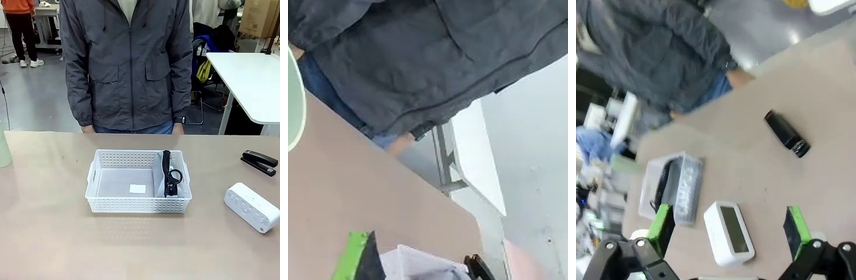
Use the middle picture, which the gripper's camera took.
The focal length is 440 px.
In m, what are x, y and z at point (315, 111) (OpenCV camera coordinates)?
(-0.158, -0.039, 0.607)

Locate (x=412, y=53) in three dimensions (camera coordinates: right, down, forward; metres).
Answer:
(-0.026, -0.137, 0.693)

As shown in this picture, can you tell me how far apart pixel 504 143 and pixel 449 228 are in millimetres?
2779

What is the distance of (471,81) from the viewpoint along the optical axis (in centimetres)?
74.4

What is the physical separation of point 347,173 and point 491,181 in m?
1.157

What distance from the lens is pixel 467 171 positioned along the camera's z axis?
4.894 ft

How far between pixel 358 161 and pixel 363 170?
1.7 cm

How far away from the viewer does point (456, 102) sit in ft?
2.625

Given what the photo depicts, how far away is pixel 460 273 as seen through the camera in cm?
72.0

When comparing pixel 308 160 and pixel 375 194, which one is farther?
pixel 375 194

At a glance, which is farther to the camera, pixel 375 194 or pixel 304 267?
pixel 375 194

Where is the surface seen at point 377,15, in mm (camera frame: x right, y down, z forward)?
(-82, -194, 673)

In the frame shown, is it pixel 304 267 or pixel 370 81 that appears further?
pixel 370 81

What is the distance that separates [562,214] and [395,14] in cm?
312.0

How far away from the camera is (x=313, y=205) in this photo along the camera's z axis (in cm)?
52.8

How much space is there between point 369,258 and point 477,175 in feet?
4.799

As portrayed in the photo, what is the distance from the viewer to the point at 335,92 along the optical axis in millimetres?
747

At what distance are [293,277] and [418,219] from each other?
416 millimetres

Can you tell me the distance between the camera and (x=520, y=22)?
66.4cm

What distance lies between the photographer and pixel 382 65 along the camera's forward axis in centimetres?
71.0

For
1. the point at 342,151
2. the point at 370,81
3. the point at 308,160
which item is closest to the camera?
the point at 308,160

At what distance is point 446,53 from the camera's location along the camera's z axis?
2.270ft

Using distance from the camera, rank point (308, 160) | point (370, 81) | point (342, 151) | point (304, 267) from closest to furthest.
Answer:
point (304, 267) → point (308, 160) → point (342, 151) → point (370, 81)
